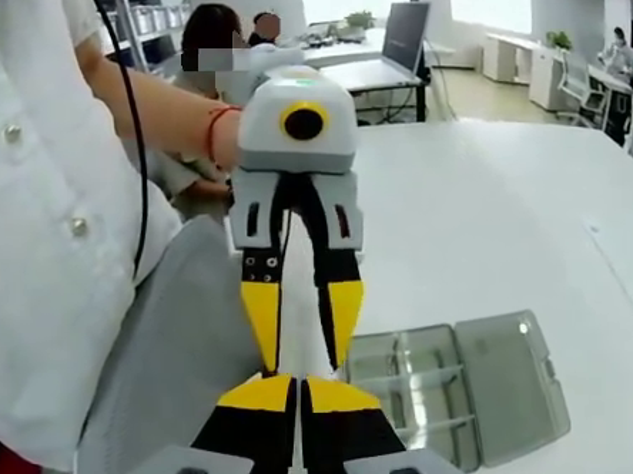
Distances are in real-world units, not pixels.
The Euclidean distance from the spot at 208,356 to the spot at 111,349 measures 11 cm.
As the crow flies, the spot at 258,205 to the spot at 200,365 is 19 cm.
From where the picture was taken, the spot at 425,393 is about 28 cm away.
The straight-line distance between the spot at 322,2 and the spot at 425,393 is 474 cm.
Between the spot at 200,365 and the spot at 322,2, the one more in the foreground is the spot at 200,365.
